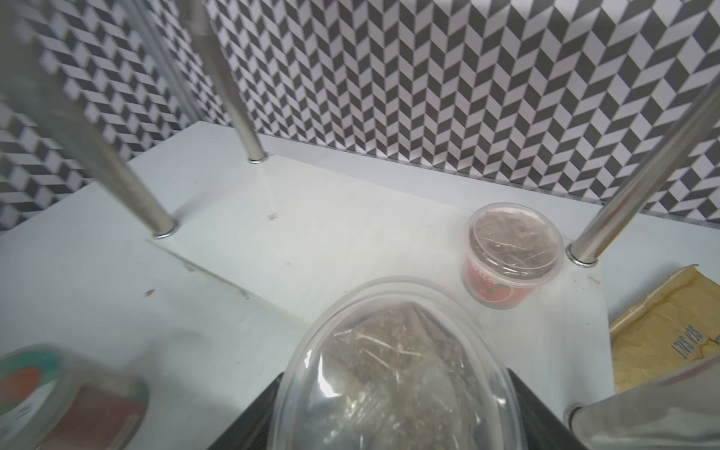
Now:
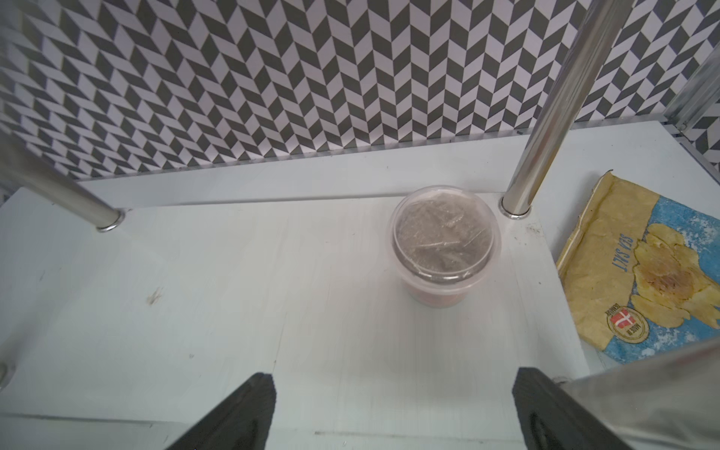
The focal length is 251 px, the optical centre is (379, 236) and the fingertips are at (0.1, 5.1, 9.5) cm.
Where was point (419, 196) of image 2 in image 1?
[500, 208]
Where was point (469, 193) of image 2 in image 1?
[544, 220]
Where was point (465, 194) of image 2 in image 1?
[541, 219]
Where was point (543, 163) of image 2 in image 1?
[619, 221]
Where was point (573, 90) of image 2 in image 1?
[665, 160]
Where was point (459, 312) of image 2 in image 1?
[505, 318]
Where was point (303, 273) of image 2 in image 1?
[382, 240]
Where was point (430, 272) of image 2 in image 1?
[496, 260]
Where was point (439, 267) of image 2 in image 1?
[503, 260]
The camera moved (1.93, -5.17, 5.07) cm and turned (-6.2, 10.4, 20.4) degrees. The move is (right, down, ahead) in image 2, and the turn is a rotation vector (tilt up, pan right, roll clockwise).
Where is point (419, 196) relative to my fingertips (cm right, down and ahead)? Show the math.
In image 1: (500, 208)
Lens distortion: small
With the camera's turn undone = (500, 208) rotated by (6.2, -10.4, -20.4) degrees = (430, 152)
Shift in y = 152 - 196 = -44 px
Pixels from centre = 152 - 236 = -84 px
Depth = (focal length · move down - pixels from centre · move ahead) / shift = (251 · (-5.17) - (-84) · 5.07) / (-44) = (-1297.67 - (-425.88)) / (-44) = -871.79 / (-44) = 19.8 cm
Right of the camera ≈ 3.2 cm
Down from the camera ≈ -2.9 cm
From the fingertips = (right, down, depth) - fingertips = (3.2, -2.9, 19.8) - (0.1, 5.1, 9.5) = (3.1, -8.0, 10.3) cm
Would closing now pinch that exact spot? no
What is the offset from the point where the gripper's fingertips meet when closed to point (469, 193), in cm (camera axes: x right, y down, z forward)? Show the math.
In image 1: (544, 220)
Lens distortion: small
With the camera's turn undone = (544, 220) rotated by (6.2, -10.4, -20.4) degrees = (470, 150)
Shift in y = 150 - 193 = -43 px
Pixels from centre = 150 - 236 = -86 px
Depth = (focal length · move down - pixels from centre · move ahead) / shift = (251 · (-5.17) - (-86) · 5.07) / (-43) = (-1297.67 - (-436.02)) / (-43) = -861.65 / (-43) = 20.0 cm
Right of the camera ≈ 7.2 cm
Down from the camera ≈ -3.2 cm
From the fingertips = (right, down, depth) - fingertips = (7.2, -3.2, 20.0) - (0.1, 5.1, 9.5) = (7.1, -8.3, 10.5) cm
Would closing now pinch that exact spot? no
